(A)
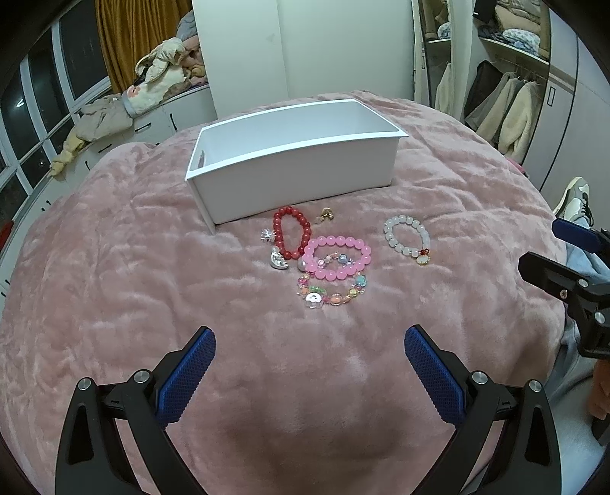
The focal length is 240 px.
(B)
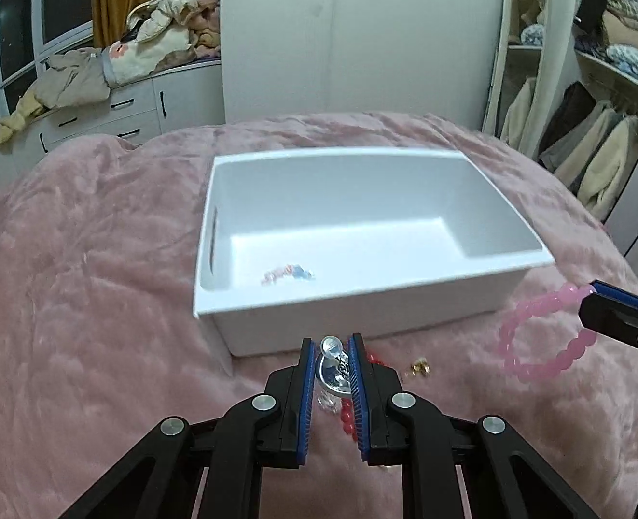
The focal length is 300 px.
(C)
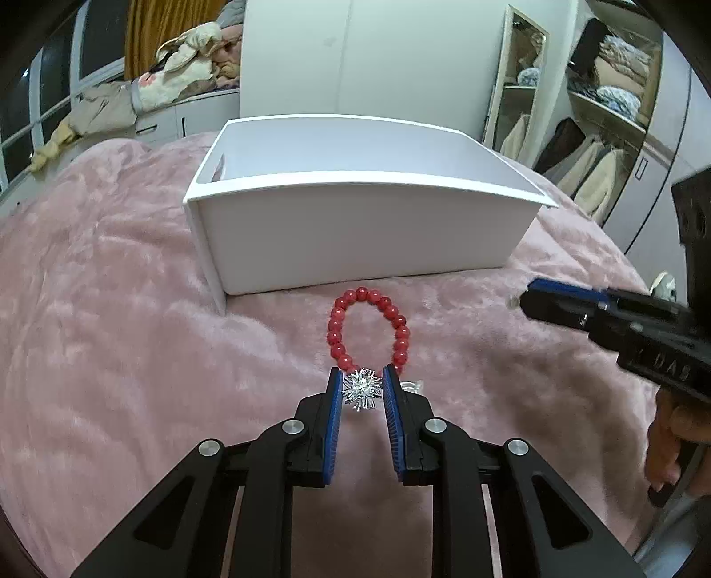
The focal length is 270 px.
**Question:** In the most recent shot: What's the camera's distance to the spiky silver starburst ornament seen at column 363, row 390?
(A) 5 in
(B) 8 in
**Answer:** (A)

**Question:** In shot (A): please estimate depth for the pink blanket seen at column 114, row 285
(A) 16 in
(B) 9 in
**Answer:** (B)

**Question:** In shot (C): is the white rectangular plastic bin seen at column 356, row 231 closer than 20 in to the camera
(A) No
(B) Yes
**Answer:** (B)

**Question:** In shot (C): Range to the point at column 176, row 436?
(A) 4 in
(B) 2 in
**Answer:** (A)

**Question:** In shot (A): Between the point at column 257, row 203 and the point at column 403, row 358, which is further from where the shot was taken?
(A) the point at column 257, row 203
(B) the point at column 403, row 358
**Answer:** (A)

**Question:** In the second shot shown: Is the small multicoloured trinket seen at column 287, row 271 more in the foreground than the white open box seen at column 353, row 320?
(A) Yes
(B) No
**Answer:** (B)

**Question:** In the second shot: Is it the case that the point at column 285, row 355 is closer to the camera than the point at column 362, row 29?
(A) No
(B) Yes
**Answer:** (B)

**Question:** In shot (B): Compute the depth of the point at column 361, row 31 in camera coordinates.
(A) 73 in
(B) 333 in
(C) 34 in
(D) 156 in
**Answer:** (C)

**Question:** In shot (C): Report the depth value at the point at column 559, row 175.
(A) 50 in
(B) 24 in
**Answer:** (A)

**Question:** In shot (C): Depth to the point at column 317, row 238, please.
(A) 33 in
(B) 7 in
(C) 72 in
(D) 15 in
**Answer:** (B)

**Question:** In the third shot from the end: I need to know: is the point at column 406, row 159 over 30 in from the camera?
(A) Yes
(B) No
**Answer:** (B)

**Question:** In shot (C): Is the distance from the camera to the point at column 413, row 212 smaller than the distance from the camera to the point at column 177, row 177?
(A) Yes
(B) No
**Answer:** (A)

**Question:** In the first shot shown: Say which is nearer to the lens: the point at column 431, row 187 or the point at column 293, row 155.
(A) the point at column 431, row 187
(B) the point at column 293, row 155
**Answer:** (B)

